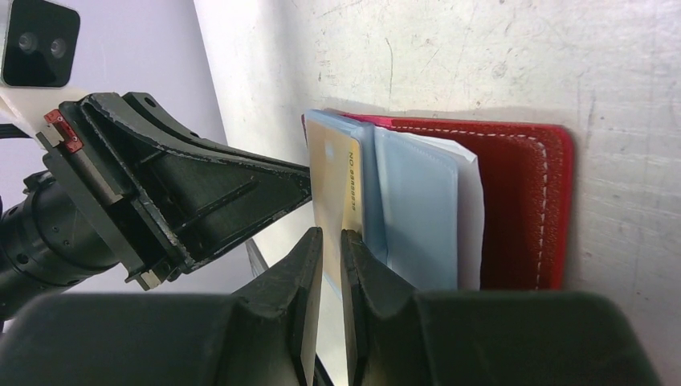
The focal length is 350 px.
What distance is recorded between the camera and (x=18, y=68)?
16.8 centimetres

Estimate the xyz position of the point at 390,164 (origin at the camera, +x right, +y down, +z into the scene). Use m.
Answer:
(0.018, -0.009, 0.118)

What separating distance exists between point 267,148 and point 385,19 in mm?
234

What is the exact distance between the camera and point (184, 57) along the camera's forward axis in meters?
0.61

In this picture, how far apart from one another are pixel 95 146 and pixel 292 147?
0.410 ft

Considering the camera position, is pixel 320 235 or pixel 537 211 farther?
pixel 320 235

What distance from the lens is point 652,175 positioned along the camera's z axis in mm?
59

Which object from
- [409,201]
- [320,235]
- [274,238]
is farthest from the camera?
[274,238]

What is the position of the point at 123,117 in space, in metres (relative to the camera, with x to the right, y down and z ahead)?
(-0.103, -0.036, 0.165)

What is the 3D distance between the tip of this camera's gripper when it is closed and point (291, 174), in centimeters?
4.8

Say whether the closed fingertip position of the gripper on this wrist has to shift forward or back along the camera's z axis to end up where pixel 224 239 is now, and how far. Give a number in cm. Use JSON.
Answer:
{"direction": "forward", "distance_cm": 3.2}

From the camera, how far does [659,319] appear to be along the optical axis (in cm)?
6.4

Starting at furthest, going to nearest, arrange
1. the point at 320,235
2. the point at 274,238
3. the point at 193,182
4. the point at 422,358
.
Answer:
the point at 274,238
the point at 193,182
the point at 320,235
the point at 422,358

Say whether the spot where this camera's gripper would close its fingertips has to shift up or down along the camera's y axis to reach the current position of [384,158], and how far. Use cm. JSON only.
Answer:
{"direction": "up", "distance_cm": 3.0}

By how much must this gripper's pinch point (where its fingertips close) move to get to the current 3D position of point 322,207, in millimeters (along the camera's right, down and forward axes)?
(-5, -11, 28)

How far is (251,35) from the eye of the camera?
0.28 metres

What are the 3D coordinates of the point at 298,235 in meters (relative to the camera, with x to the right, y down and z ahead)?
(-0.035, 0.038, 0.314)

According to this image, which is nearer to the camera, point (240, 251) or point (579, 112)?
point (579, 112)

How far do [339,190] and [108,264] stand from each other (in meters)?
0.15

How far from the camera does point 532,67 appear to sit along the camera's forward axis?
74 mm

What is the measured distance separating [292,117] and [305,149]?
0.03 meters

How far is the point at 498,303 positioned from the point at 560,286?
60 millimetres

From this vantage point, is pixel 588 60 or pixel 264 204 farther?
pixel 264 204

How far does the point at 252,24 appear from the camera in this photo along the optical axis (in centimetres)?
27.0

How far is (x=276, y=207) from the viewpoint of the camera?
182 millimetres

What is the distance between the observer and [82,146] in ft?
0.53

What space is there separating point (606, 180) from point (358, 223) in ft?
0.28
